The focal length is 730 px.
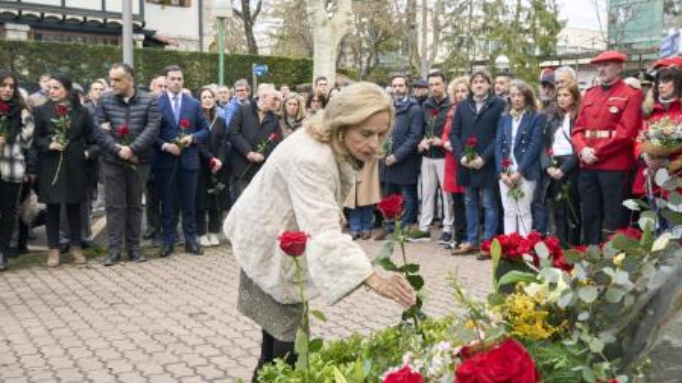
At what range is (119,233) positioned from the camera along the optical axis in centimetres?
837

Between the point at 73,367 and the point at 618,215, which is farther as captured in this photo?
the point at 618,215

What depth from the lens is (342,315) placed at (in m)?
6.10

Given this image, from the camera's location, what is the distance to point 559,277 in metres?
2.46

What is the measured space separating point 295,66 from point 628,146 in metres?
21.4

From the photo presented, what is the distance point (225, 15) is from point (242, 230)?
1440cm

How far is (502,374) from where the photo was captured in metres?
1.20

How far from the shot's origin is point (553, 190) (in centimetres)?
806

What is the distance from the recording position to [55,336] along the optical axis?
5.60 metres

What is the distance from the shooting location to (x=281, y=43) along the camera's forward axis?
4547cm

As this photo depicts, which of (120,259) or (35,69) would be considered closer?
(120,259)

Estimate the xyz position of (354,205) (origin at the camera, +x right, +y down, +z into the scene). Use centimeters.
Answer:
(18, 19, 946)

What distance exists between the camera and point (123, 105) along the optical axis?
823 cm

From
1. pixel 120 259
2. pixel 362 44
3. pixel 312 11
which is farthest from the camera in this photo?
pixel 362 44

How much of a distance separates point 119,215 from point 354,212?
3283mm

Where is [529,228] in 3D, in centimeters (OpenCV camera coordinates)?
(214, 42, 814)

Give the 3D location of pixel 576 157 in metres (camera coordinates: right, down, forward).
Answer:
(2.51, -0.36, 7.63)

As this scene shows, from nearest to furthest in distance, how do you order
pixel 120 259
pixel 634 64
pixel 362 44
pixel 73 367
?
pixel 73 367 → pixel 120 259 → pixel 634 64 → pixel 362 44

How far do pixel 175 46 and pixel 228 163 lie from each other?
18.7 metres

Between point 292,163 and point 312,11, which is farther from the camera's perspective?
point 312,11

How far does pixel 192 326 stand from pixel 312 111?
5.48 meters

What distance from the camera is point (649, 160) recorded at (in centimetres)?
580

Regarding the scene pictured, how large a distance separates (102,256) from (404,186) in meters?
4.01
